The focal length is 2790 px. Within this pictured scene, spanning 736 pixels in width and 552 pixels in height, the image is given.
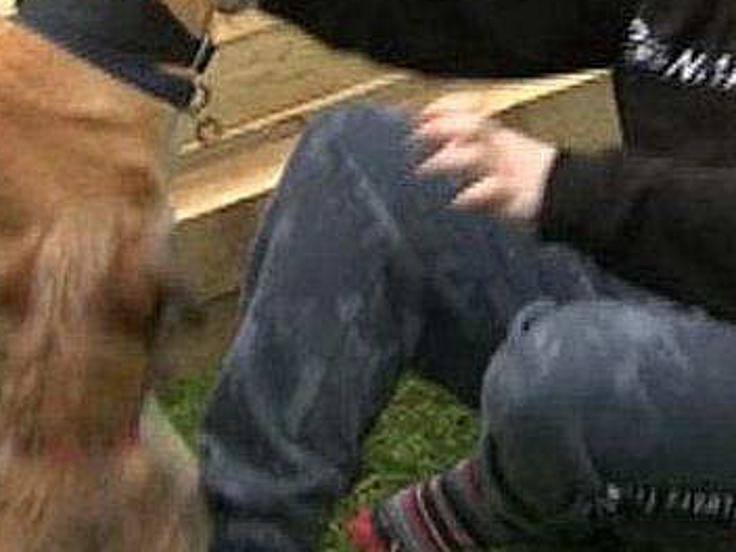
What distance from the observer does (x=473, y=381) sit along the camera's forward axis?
3.82 meters

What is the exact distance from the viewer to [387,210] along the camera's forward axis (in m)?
3.64

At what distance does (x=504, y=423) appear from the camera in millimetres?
3476

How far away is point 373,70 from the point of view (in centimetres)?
475

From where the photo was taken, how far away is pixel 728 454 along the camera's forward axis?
11.2 ft

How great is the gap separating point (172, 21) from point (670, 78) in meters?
0.66

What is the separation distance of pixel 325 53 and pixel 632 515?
1.37 meters

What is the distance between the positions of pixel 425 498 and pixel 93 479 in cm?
107

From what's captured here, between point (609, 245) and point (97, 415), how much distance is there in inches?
30.1

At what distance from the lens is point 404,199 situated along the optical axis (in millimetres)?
3657

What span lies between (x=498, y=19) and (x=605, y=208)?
26.3 inches

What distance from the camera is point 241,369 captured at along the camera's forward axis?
360cm

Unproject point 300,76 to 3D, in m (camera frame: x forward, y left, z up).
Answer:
(4.68, 0.11, 0.34)

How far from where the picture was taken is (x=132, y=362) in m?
2.88

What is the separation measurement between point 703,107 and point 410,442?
938 mm

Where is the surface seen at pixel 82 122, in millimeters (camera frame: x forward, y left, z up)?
(3656, 373, 201)

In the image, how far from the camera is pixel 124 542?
2.97 m

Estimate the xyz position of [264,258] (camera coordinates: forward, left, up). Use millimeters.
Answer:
(3677, 136, 24)
